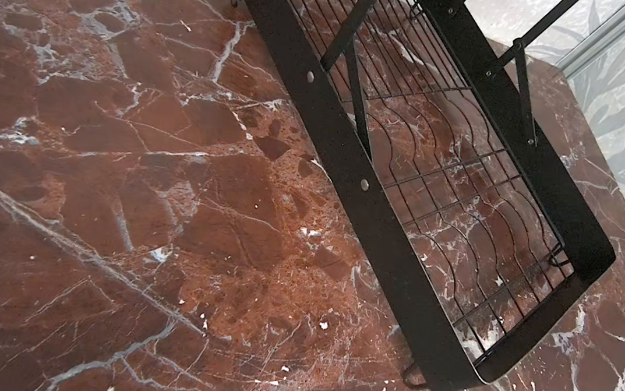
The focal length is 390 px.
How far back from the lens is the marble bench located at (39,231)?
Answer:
around 24.8 centimeters
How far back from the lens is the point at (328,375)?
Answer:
around 27.7 centimeters
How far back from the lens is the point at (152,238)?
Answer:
around 27.2 centimeters
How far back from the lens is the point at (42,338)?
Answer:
around 22.4 centimeters
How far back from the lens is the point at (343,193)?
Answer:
around 31.7 centimeters
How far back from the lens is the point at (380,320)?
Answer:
around 31.6 centimeters
